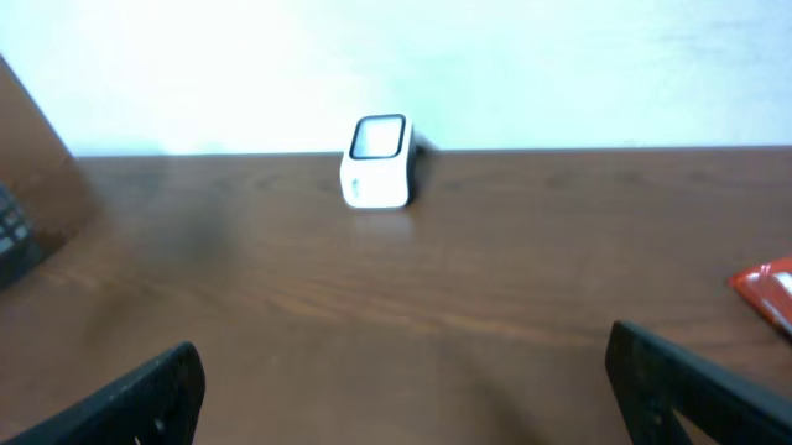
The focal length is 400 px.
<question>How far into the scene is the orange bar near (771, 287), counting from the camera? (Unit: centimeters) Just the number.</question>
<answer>31.3</answer>
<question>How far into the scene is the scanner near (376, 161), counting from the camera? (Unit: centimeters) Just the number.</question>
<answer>50.2</answer>
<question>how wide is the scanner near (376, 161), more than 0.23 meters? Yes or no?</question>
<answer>no</answer>
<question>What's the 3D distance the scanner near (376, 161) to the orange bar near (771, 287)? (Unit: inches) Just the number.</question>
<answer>15.4</answer>
